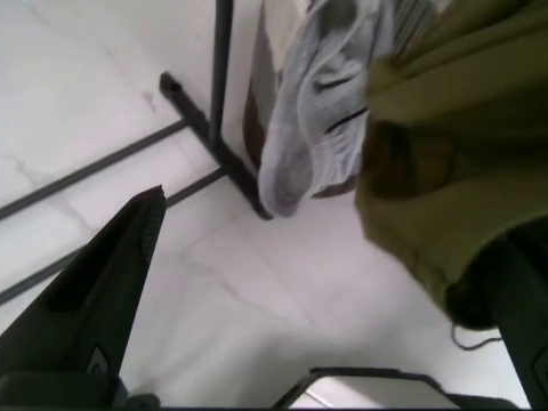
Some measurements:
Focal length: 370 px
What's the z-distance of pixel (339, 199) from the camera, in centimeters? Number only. 81.5
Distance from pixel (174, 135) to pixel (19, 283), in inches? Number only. 15.6
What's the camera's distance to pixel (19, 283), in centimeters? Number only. 62.4
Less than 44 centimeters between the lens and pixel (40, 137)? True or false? false
